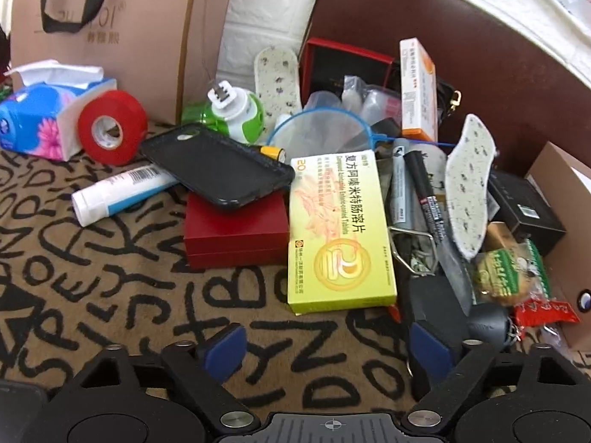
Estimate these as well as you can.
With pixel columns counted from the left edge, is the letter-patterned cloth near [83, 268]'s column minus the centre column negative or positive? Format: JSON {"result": "negative"}
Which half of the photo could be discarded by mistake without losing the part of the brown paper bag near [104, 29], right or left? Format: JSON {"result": "right"}
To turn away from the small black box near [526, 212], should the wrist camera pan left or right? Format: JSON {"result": "left"}
